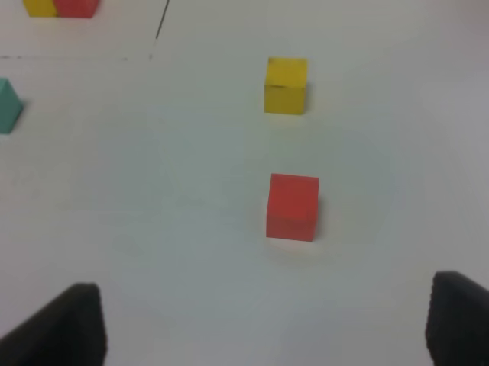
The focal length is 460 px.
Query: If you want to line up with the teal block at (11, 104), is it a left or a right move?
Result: Left.
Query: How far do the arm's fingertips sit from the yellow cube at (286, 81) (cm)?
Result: Approx. 35.8 centimetres.
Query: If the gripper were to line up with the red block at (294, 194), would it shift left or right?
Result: Right.
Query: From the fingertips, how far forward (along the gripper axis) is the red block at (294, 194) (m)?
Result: Approx. 0.244 metres.
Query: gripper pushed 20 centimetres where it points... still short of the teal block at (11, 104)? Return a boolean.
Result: True
